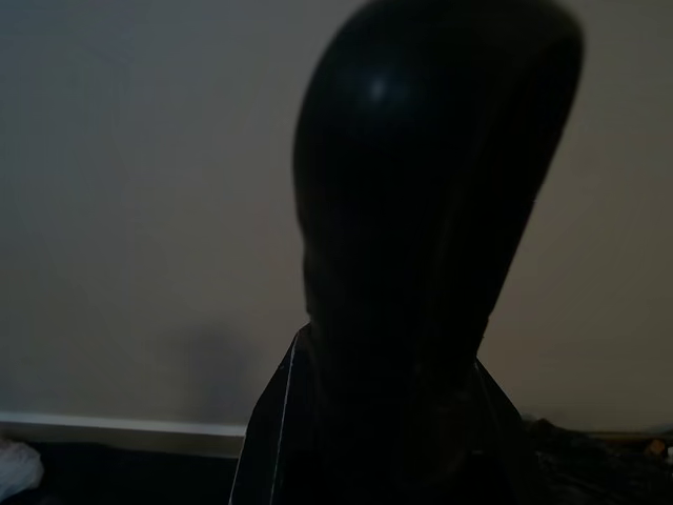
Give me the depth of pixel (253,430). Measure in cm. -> 7.0
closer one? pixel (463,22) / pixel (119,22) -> pixel (463,22)
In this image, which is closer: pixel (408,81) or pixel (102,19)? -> pixel (408,81)
